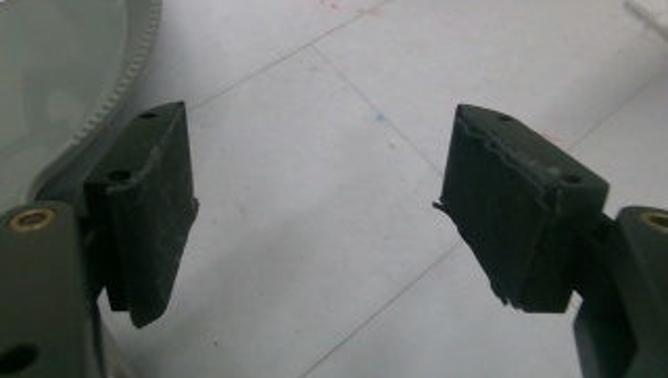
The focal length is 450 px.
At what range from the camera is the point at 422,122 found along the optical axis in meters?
0.17

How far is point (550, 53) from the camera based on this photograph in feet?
0.62

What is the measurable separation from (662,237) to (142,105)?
149 mm

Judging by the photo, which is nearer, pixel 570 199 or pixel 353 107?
pixel 570 199

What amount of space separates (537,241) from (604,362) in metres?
0.02

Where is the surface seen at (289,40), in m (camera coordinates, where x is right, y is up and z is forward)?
(-0.018, 0.059, 0.177)

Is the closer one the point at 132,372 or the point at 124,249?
the point at 124,249

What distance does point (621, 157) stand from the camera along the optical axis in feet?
0.56

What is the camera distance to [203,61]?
6.61 inches

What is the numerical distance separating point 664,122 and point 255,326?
166 mm

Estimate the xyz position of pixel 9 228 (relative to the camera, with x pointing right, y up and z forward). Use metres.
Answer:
(-0.052, -0.006, 0.068)

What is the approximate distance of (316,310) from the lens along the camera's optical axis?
133 mm

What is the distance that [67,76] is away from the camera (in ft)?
0.51

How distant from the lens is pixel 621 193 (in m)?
0.16

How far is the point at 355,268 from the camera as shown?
0.14 meters

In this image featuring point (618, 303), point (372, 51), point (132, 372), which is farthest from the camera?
point (372, 51)

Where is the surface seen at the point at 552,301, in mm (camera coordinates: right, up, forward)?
(40, -21, 87)

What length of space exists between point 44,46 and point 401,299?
15.8 centimetres

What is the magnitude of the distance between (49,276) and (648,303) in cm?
8.1

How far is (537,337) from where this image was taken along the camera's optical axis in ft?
0.45

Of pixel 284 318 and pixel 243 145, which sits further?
pixel 243 145

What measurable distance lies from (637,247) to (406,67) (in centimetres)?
12.2

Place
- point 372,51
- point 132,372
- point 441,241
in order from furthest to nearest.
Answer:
point 372,51
point 441,241
point 132,372
